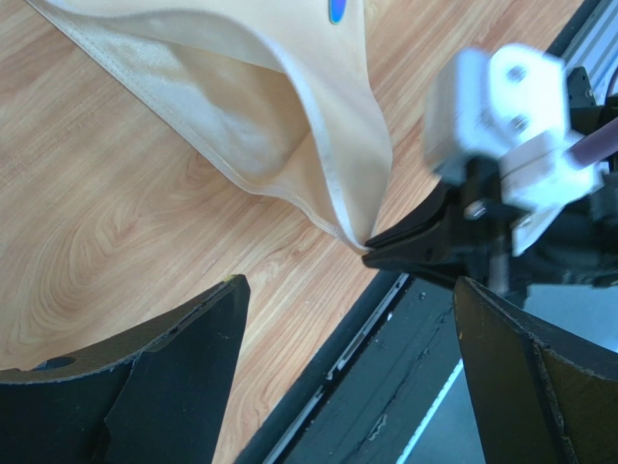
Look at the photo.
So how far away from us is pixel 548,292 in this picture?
20.1 inches
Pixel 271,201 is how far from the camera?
12.2 inches
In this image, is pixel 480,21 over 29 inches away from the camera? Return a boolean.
False
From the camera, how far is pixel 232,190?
11.6 inches
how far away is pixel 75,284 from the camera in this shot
10.0 inches
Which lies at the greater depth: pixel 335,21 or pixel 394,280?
Pixel 394,280
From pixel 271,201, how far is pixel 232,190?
1.2 inches
